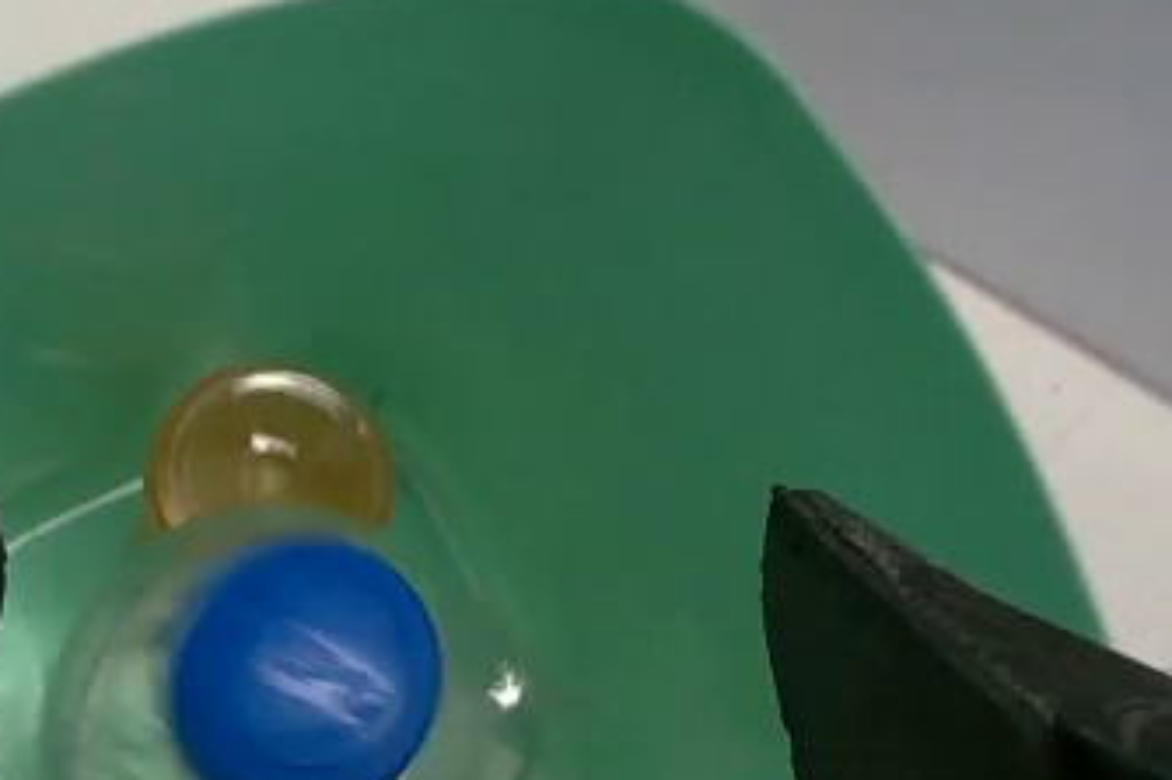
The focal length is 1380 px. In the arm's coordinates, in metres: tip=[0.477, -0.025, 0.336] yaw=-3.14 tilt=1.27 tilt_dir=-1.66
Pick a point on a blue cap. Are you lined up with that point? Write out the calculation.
Blue cap: pixel (306, 666)
Going straight down, the gripper lands at: (193, 693)
Offset right in the picture ≈ 0.021 m
Offset up in the picture ≈ 0.006 m
Picture right, in the arm's axes = (cos(yaw), sin(yaw)) = (cos(-3.14), sin(-3.14)) = (-1.000, -0.002)
Picture up, in the arm's axes = (-sin(yaw), cos(yaw)) = (0.002, -1.000)
Move = offset right × picture right + offset up × picture up = 0.021 × (-1.000, -0.002) + 0.006 × (0.002, -1.000) = (-0.021, -0.006) m
Target = tip + move = (0.477, -0.025) + (-0.021, -0.006) = (0.456, -0.031) m
Distance to move = √((-0.021)² + (-0.006)²) = 0.022 m
Lined up (within 0.02 m)? 0.022 ≥ 0.02, so no
